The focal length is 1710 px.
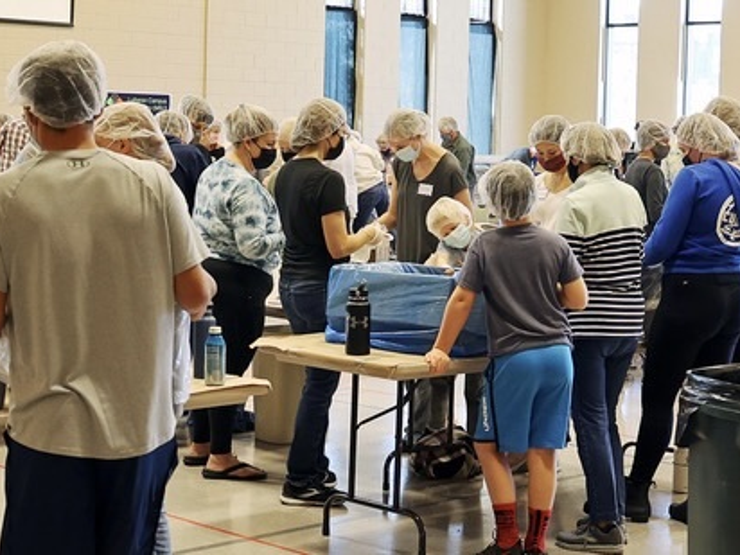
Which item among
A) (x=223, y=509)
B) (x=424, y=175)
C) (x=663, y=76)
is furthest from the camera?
(x=663, y=76)

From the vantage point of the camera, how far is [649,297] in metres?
6.56

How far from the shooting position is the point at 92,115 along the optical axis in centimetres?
307

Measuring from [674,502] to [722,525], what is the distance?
83.6 inches

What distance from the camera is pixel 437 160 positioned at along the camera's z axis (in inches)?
283

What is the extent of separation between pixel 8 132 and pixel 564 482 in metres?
2.80

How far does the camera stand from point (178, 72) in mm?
15006

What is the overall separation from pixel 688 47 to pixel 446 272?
14205 millimetres

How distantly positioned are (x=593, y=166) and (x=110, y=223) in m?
2.65

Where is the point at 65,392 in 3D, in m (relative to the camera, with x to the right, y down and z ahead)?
(-0.54, 0.20, 3.01)

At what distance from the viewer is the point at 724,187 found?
18.3 feet

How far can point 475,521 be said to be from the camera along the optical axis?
19.0 feet

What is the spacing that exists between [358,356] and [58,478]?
2300mm

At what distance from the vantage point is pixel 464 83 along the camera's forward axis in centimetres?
1899

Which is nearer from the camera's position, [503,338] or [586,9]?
[503,338]

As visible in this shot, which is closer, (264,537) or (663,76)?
(264,537)

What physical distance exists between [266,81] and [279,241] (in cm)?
1004

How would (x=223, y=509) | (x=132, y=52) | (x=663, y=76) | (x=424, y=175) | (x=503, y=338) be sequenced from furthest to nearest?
(x=663, y=76)
(x=132, y=52)
(x=424, y=175)
(x=223, y=509)
(x=503, y=338)

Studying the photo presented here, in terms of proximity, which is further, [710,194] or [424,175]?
[424,175]

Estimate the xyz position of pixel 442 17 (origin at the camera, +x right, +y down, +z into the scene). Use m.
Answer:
(0.80, -2.86, 18.75)

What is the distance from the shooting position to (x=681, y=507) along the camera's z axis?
5830 millimetres

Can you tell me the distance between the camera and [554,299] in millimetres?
4921

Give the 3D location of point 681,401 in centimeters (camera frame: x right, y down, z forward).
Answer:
(76, 30, 415)
